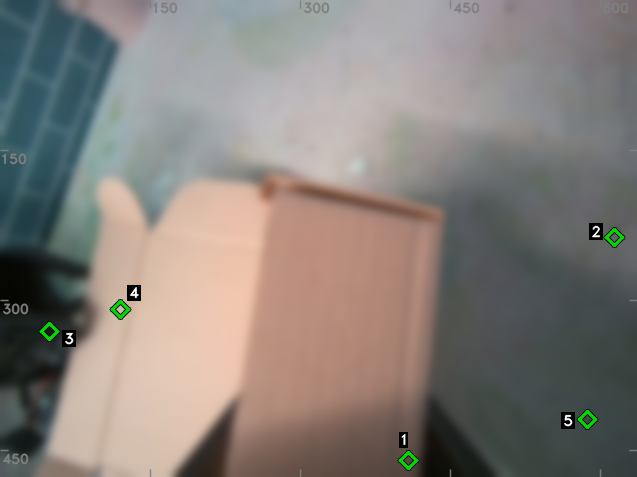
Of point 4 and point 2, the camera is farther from point 4.
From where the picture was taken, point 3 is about 17.0 centimeters away.
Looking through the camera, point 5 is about 9.5 centimeters away.
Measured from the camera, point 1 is 6.0 centimeters away.
